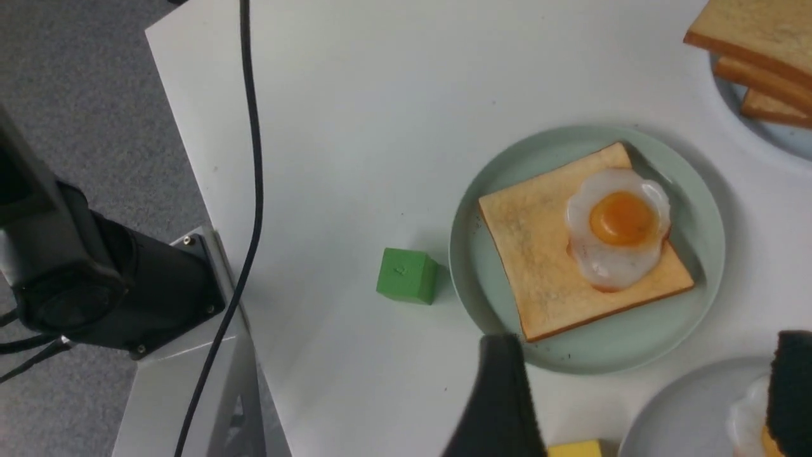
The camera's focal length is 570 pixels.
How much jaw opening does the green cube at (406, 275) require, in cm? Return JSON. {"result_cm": 4.8}
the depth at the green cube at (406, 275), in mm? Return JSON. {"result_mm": 425}
